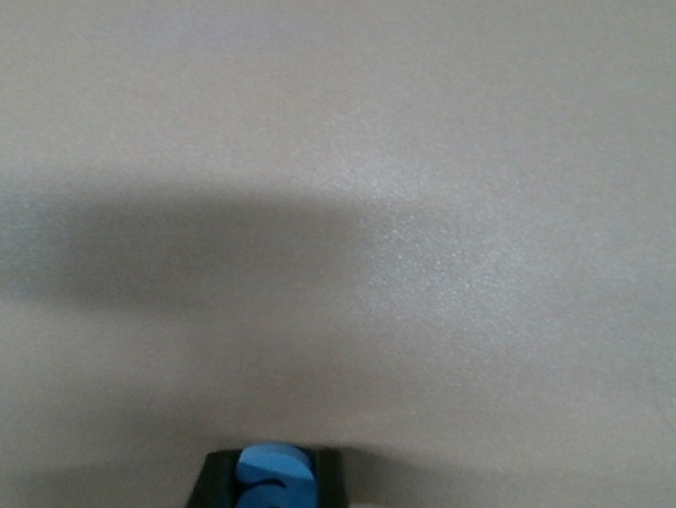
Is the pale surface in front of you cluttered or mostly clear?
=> Mostly clear
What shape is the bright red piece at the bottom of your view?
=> The piece at the bottom is blue, not red, and it has a curved, rounded shape.
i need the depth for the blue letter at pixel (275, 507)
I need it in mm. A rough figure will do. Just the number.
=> 147
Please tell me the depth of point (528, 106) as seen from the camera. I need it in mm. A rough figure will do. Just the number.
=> 159
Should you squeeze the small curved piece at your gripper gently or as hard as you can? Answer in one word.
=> Gently
